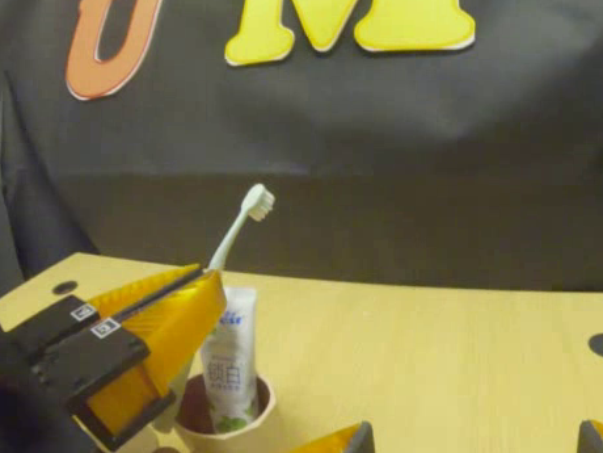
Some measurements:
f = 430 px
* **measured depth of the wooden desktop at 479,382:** 35.0 cm
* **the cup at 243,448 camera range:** 23.5 cm
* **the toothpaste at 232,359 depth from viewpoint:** 27.0 cm
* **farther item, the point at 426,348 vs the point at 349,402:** The point at 426,348
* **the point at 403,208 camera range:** 53.1 cm
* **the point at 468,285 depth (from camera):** 54.2 cm
